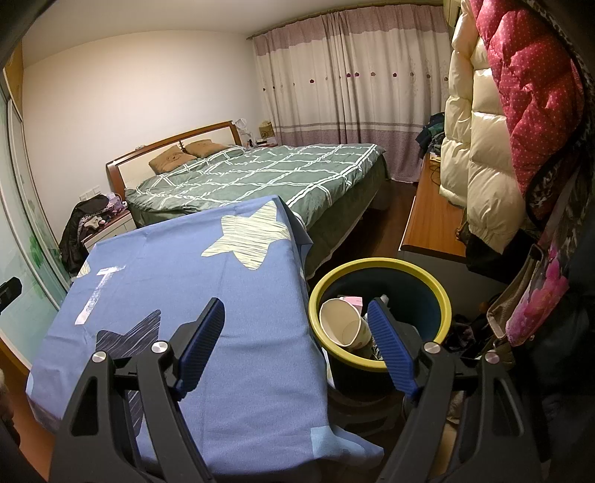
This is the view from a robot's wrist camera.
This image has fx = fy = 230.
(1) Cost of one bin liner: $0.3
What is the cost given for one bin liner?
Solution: $0.3
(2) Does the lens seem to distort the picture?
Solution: Yes, it looks like a wide-angle view, with straight lines such as the edges of the room appearing curved.
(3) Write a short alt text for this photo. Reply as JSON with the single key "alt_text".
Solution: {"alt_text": "A bedroom seen from above a gripper, with a green-covered bed, a blue star-patterned cloth, a trash bin and hanging jackets."}
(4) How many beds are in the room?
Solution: One bed
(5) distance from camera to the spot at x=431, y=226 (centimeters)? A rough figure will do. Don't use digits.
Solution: Seventy-two centimetres
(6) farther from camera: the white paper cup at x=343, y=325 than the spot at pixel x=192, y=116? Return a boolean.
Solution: False
